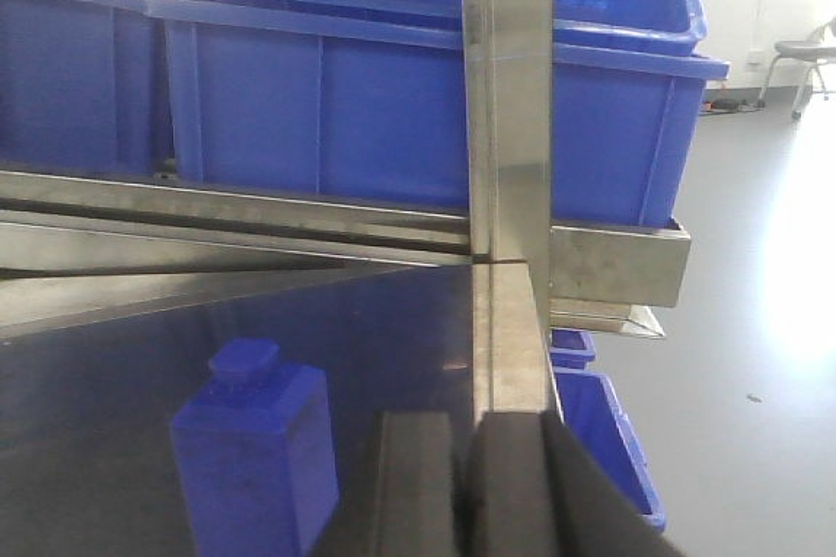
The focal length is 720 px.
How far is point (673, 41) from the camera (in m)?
0.596
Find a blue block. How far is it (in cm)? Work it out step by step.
Location: (251, 438)
Edges: (178, 466), (333, 449)
Size in pixels = √((333 - 178)² + (466 - 449)²) = 156 px
Physical size ≈ 5.2 cm
Depth = focal length · physical size / size in pixels = 720 · 5.2 / 156 = 24.0 cm
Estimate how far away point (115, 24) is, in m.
0.632
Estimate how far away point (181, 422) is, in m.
0.234
